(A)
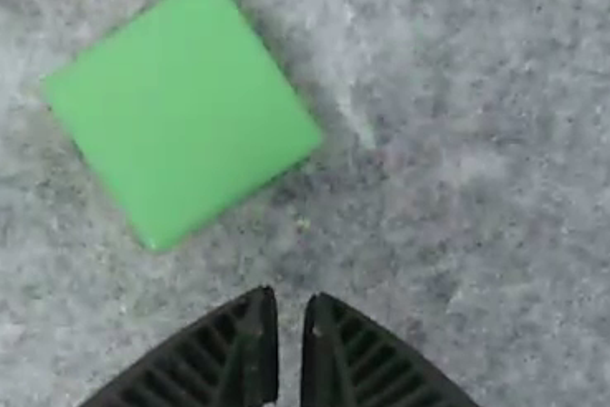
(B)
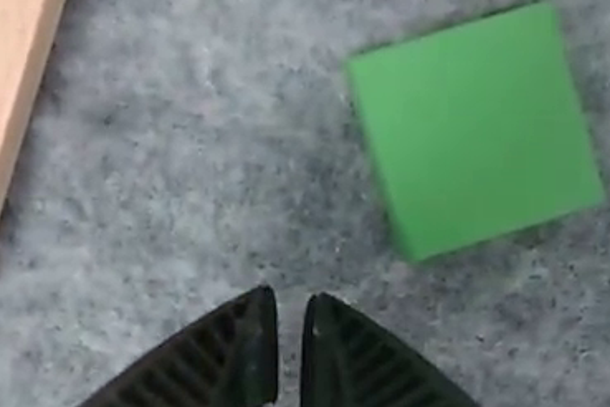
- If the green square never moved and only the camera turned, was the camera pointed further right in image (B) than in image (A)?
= no
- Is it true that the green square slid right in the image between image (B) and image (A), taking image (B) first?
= no
